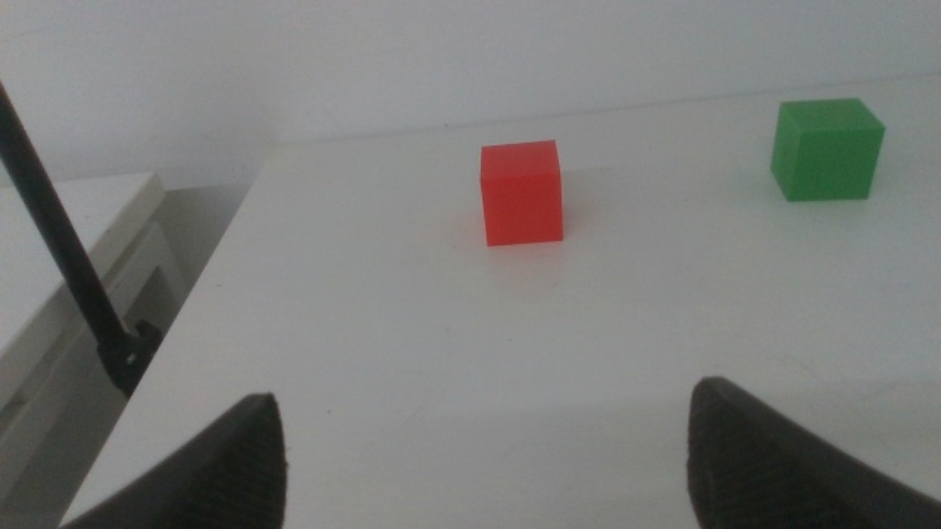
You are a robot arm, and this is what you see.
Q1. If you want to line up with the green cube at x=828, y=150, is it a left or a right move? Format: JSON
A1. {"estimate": "right"}

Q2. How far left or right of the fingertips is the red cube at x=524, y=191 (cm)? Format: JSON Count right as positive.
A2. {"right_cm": 3.1}

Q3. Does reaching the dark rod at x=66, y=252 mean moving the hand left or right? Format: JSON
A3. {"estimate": "left"}

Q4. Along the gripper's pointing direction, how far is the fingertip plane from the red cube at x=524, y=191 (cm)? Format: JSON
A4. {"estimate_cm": 31.5}

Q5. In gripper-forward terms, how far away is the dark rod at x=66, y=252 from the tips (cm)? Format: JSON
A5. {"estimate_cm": 30.0}

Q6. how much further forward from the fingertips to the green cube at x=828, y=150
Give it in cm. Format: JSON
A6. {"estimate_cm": 33.0}

